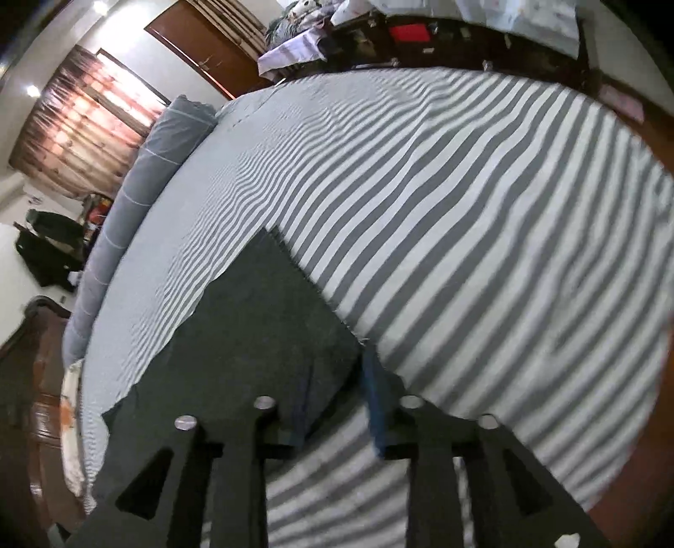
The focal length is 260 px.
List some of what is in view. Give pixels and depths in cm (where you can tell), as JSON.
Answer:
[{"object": "wooden headboard", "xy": [33, 379]}, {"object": "pants", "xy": [261, 329], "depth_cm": 18.3}]

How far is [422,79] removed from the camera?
226mm

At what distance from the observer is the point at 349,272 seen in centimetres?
16.5

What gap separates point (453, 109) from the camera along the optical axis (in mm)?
178

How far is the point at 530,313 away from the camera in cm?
9.8

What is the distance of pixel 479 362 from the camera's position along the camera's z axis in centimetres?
10.4

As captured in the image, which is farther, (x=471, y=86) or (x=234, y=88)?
(x=234, y=88)

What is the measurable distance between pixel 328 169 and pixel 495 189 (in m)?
0.150

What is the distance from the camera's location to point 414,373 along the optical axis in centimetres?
11.8

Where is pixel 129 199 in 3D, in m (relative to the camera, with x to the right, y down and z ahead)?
(-0.784, -0.330, 0.717)

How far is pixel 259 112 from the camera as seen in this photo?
500mm

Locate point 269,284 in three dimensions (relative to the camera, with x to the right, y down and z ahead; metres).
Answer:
(-0.050, -0.001, 0.197)

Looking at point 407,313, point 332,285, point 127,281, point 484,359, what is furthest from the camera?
point 127,281

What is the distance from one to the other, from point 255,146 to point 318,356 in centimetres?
37.5

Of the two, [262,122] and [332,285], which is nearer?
[332,285]

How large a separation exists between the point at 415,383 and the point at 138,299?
52.9cm

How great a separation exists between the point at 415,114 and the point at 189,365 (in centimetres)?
32.7

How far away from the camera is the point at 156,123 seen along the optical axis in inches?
26.59
